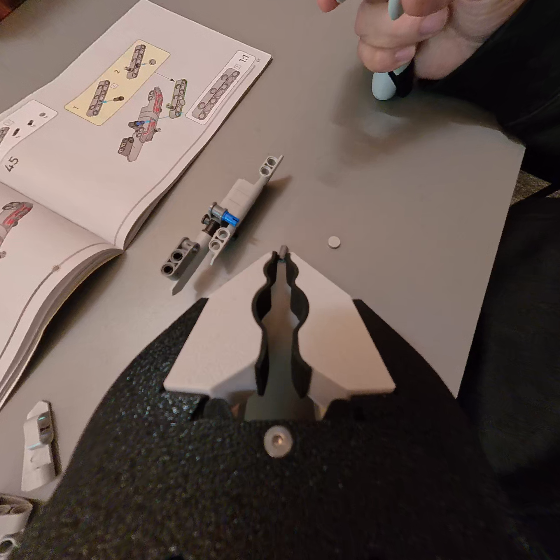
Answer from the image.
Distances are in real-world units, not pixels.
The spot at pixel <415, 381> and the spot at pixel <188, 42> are eleven inches apart.
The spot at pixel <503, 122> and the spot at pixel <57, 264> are thirteen inches apart.
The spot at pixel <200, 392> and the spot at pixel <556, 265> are ten inches apart.
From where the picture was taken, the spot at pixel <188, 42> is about eight inches away.
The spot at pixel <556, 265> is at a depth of seven inches.
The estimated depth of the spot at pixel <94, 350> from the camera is five inches.
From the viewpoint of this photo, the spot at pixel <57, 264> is five inches away.
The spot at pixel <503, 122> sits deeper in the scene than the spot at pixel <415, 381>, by five inches.
